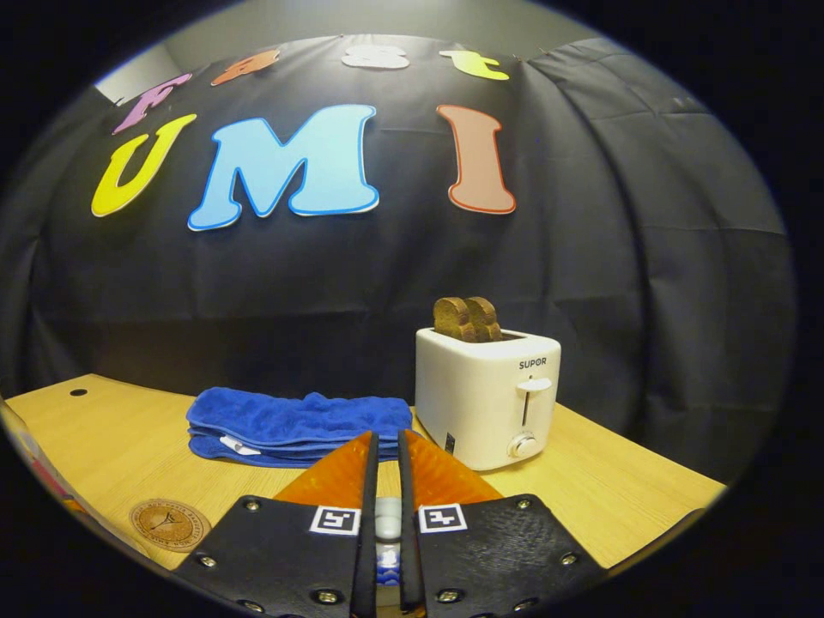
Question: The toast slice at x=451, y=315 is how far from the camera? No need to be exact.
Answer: 0.33 meters

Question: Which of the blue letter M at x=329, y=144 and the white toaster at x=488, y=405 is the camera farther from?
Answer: The blue letter M

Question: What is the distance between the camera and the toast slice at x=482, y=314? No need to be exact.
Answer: 0.33 meters

